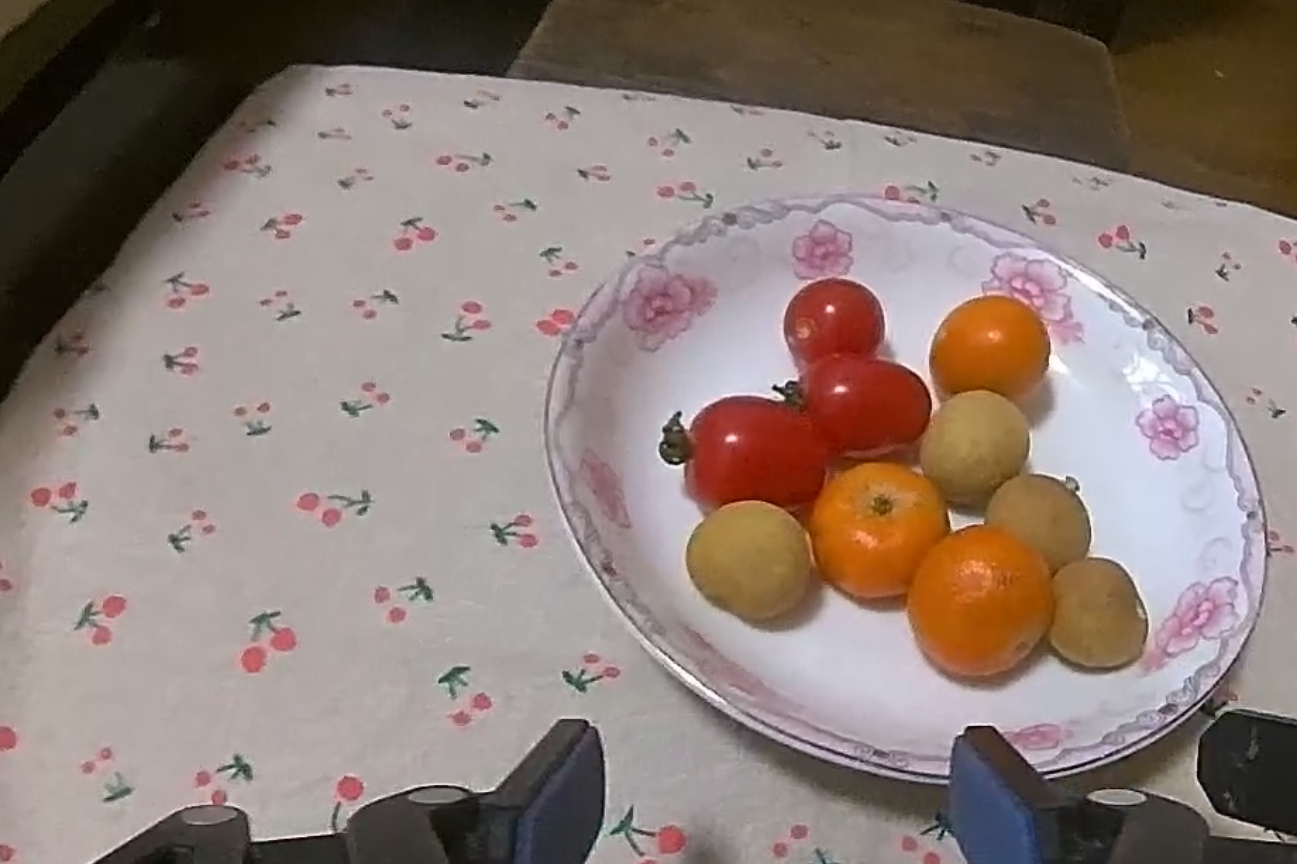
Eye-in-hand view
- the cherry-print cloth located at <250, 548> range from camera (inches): 9.4
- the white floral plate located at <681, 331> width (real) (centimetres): 18.0
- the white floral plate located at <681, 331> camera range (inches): 11.3
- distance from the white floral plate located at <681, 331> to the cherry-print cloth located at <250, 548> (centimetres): 12.9
